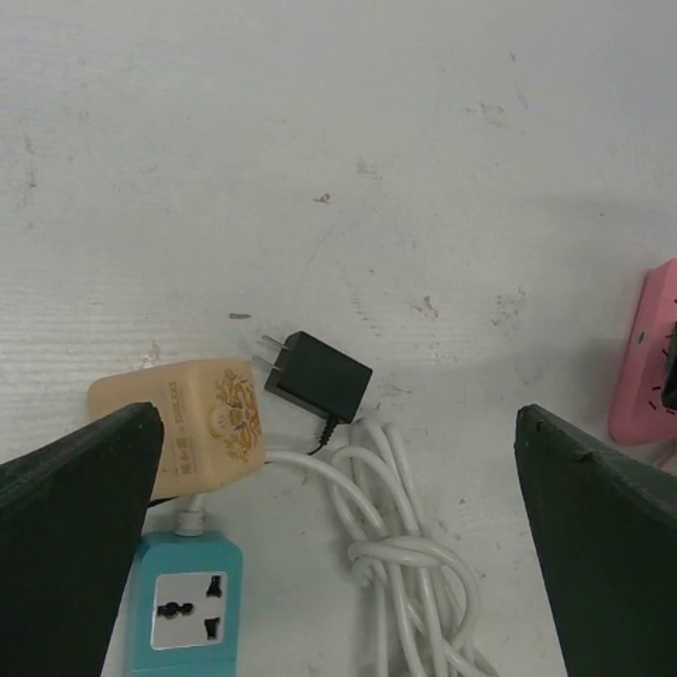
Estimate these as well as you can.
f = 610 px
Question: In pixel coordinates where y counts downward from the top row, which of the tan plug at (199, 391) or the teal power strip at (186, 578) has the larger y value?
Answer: the teal power strip

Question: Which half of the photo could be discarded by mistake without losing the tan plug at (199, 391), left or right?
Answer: right

